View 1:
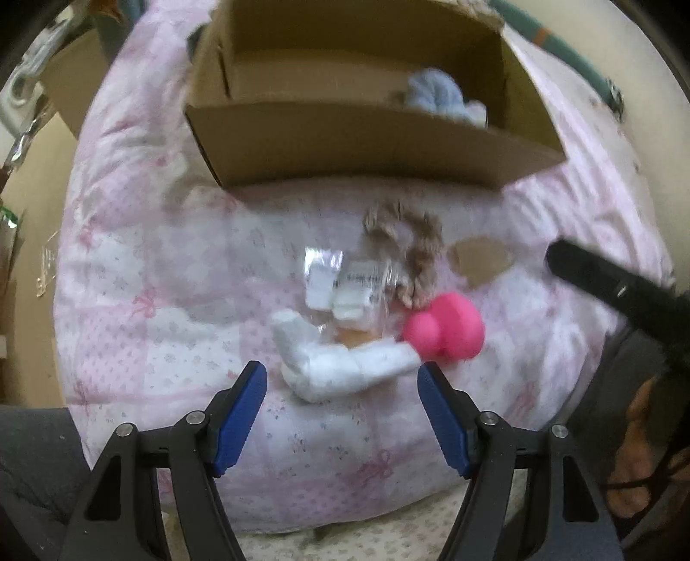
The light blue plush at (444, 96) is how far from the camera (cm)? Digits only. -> 18.4
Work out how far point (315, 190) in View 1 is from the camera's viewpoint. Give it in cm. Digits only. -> 17.5
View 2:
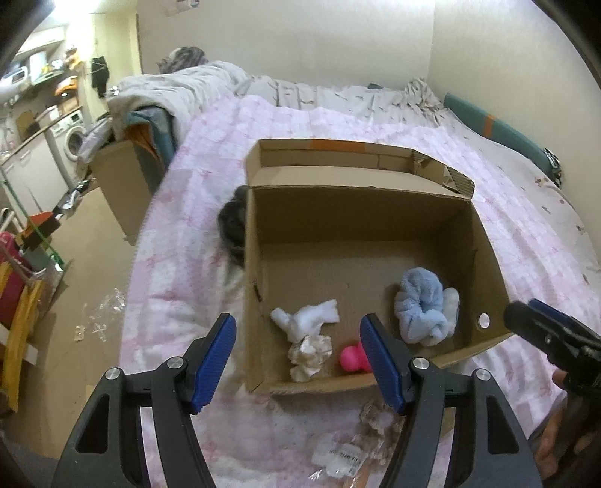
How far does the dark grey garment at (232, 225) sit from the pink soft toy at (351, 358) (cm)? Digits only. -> 23.0
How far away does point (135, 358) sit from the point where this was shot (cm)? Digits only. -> 22.9
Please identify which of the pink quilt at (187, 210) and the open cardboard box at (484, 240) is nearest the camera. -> open cardboard box
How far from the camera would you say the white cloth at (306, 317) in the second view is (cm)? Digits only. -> 23.0
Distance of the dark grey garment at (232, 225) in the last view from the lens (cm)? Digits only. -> 31.4
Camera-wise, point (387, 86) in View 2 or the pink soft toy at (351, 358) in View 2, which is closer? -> pink soft toy at (351, 358) in View 2
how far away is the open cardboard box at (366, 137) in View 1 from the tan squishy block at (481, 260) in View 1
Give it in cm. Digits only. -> 12.8
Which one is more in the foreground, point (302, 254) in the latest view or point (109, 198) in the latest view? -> point (302, 254) in the latest view
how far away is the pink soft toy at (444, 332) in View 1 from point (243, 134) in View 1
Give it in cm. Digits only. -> 15.5
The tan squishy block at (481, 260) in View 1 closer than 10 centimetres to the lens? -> Nope
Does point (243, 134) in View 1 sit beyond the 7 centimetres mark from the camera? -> Yep
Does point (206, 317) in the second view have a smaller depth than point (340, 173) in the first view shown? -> Nope
